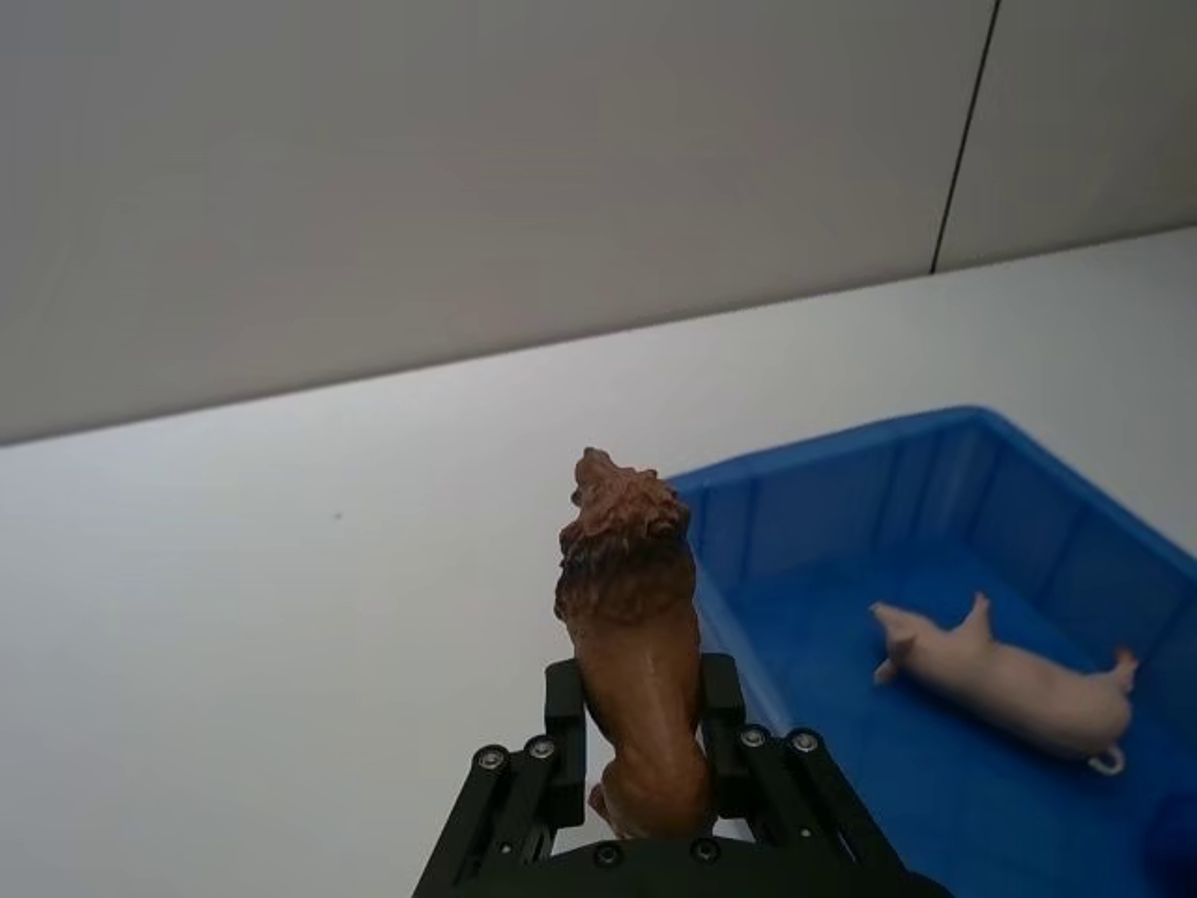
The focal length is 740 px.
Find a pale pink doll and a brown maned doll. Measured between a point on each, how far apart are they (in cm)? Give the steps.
Pale pink doll: pixel (1010, 680), depth ~ 26.1 cm
Brown maned doll: pixel (627, 627), depth ~ 16.6 cm
Offset in the image plane ~ 14.7 cm
Depth offset = 26.1 - 16.6 = 9.5 cm
Straight-line distance = sqrt(offset in the image plane**2 + depth offset**2) = sqrt(14.7**2 + 9.5**2) = 17.5 cm
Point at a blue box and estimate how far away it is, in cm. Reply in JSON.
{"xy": [833, 483], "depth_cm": 31.7}
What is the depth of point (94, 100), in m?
0.363
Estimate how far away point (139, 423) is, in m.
0.445
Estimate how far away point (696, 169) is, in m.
0.500
